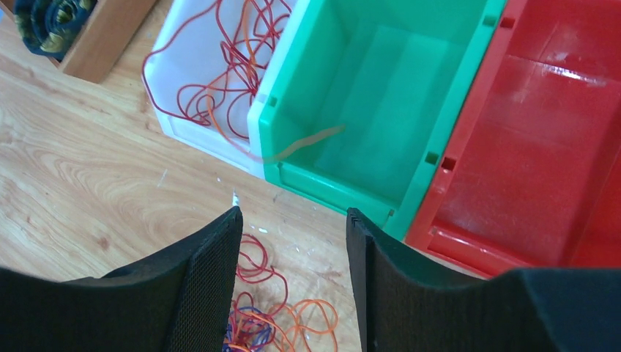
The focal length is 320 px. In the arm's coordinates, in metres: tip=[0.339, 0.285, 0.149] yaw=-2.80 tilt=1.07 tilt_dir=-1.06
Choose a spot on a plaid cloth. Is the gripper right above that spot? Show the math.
Plaid cloth: at (50, 20)
Spot straight below the gripper: (346, 222)
Gap right in the picture ≈ -0.322 m
Gap up in the picture ≈ 0.227 m
Picture right, in the arm's axes = (cos(yaw), sin(yaw)) = (cos(-2.80), sin(-2.80)) = (-0.942, -0.335)
Picture up, in the arm's axes = (-sin(yaw), cos(yaw)) = (0.335, -0.942)
Move = gap right · picture right + gap up · picture up = -0.322 · (-0.942, -0.335) + 0.227 · (0.335, -0.942) = (0.379, -0.106) m
Goal = tip + move = (0.339, 0.285) + (0.379, -0.106) = (0.718, 0.179) m
Length of the move = √(0.379² + (-0.106)²) = 0.394 m
Lined up (within 0.02 m)? 0.394 ≥ 0.02, so no
